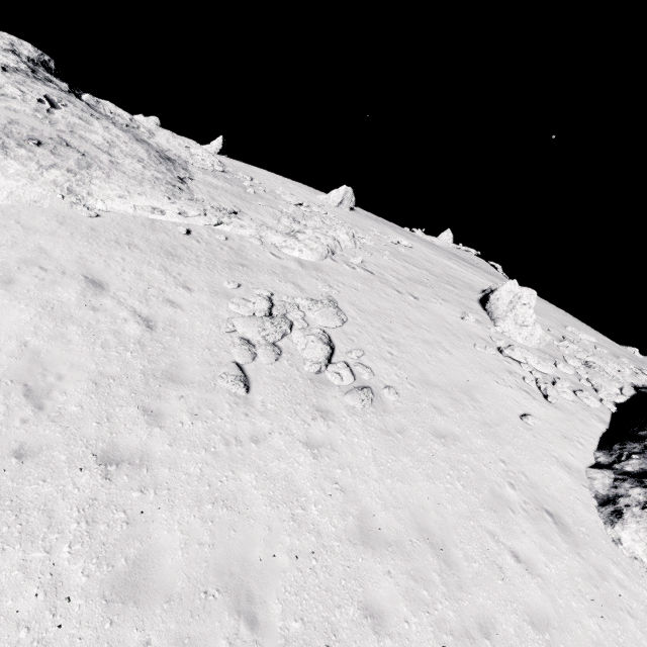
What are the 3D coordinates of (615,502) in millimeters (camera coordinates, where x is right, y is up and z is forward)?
(8635, -5313, 9578)

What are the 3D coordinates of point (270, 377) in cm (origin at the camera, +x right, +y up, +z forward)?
(-153, -155, 930)

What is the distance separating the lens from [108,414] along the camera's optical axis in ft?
22.5

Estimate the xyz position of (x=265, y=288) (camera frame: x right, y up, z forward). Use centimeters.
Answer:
(-236, 142, 1316)

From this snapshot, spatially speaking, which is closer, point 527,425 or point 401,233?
point 527,425

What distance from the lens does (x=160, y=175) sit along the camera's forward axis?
18.6 metres

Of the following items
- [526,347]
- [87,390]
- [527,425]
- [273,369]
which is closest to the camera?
[87,390]

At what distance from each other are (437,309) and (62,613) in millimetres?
17155

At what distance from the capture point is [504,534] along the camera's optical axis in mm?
7961

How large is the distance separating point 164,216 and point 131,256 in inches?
172

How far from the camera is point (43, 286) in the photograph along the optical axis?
29.5 ft

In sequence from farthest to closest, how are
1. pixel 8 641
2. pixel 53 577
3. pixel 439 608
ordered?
pixel 439 608
pixel 53 577
pixel 8 641

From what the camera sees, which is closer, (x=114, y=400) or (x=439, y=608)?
(x=439, y=608)

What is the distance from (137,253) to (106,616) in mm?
10685

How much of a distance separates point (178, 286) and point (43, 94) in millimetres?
14850

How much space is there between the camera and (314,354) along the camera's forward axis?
33.1 feet

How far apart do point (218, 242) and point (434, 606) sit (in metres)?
14.7

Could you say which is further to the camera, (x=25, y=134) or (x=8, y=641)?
(x=25, y=134)

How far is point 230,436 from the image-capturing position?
7.44 metres

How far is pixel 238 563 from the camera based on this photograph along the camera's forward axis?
5648 mm

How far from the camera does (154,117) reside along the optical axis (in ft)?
160

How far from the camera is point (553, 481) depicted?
9.94 metres

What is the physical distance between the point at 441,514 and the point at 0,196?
17193 mm
